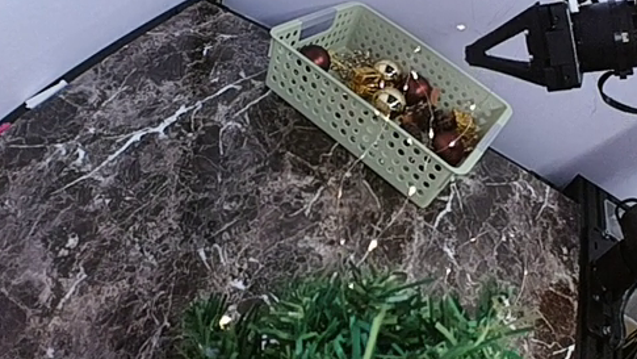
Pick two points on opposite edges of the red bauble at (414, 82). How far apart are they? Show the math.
Actual size ≈ 4.7 cm
Endpoints: (411, 71), (421, 101)
Size in the image = √((421 − 411)² + (101 − 71)²) = 32 px
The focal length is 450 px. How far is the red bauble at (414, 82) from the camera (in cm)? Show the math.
Distance from the camera = focal length × actual size / size in the image = 450 × 4.7 / 32 = 66.1 cm
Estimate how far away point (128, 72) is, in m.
0.525
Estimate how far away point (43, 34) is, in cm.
43.8
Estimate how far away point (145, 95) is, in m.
0.510
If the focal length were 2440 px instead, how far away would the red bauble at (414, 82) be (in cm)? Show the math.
Distance from the camera = focal length × actual size / size in the image = 2440 × 4.7 / 32 = 358.4 cm
